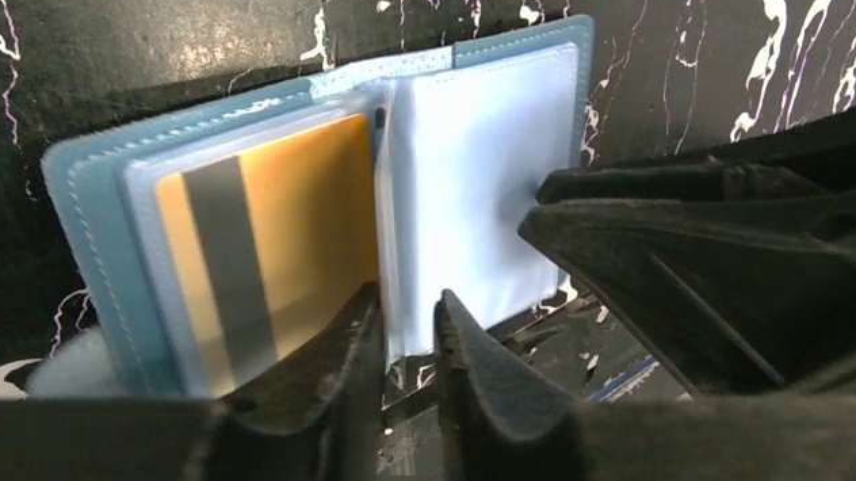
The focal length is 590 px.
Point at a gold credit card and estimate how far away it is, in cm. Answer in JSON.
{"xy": [268, 210], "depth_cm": 14.6}
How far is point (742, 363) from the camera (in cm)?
15.6
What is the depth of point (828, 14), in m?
0.285
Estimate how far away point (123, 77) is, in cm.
12.0
